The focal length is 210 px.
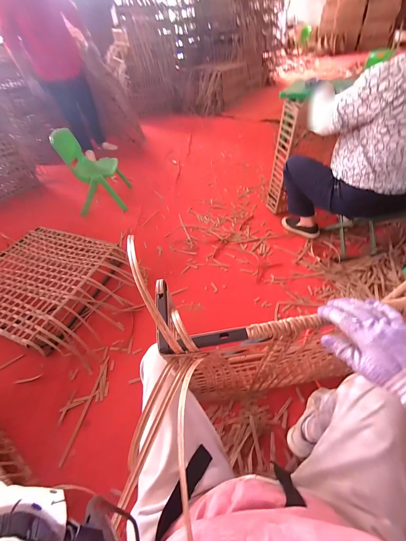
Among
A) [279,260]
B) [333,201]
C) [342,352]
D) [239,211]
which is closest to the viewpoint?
[342,352]

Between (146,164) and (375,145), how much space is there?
2126 millimetres

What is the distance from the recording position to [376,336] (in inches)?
10.21

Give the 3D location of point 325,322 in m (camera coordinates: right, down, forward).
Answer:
(0.189, 0.080, 0.327)

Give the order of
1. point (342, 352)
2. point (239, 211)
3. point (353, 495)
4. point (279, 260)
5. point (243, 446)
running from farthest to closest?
point (239, 211) → point (279, 260) → point (243, 446) → point (353, 495) → point (342, 352)

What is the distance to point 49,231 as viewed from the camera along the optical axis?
4.474ft

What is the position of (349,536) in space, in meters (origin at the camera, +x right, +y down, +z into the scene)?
(0.139, 0.253, 0.202)

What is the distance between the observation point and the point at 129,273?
1.135 meters

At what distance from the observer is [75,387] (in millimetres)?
857

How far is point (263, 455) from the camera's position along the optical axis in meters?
0.686

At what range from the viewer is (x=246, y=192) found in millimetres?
1723

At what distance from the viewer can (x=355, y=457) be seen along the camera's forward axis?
1.240ft

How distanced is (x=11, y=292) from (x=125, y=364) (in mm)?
687

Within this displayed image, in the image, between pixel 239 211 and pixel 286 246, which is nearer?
pixel 286 246

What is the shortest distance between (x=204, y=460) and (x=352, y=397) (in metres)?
0.339

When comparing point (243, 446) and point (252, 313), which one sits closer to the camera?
point (243, 446)

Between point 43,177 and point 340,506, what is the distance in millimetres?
2697

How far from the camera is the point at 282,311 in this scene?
1039mm

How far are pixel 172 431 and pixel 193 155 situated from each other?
7.836 feet

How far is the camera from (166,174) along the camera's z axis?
79.41 inches

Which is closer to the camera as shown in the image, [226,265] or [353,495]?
[353,495]

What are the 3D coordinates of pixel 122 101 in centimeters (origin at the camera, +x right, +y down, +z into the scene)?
(-81.7, -171.7, 215.5)

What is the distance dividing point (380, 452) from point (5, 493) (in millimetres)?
527
